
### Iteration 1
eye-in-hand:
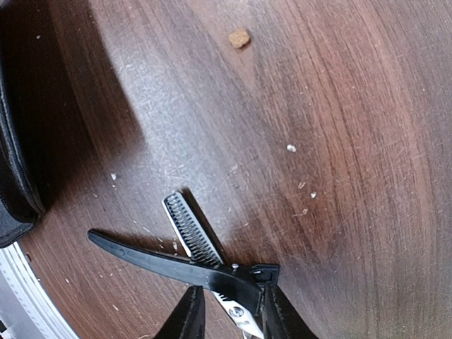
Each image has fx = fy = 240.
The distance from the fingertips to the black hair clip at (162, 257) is 0.042 meters.

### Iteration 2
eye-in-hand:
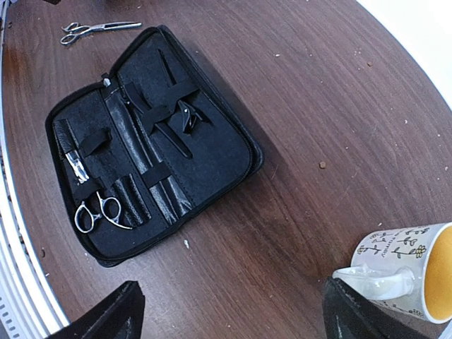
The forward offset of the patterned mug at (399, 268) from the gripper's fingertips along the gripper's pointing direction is 0.044 meters.
